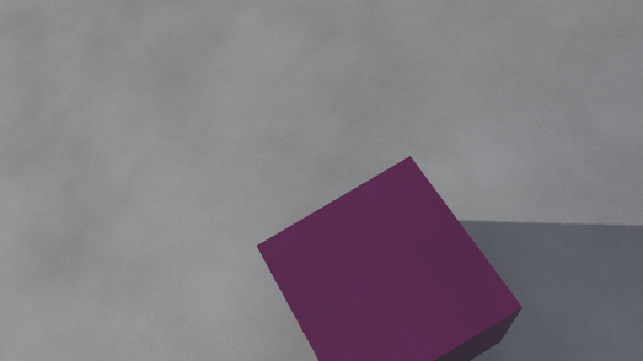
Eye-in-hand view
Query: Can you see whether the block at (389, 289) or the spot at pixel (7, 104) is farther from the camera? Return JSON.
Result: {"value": "spot at pixel (7, 104)"}
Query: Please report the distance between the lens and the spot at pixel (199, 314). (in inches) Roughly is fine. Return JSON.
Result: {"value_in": 8}
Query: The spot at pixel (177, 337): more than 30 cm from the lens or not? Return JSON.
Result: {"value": false}
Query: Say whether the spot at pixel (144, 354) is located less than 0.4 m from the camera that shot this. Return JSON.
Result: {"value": true}
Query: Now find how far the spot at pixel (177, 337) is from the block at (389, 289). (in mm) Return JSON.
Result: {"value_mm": 84}
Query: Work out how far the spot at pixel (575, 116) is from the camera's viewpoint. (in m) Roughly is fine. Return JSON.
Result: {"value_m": 0.20}
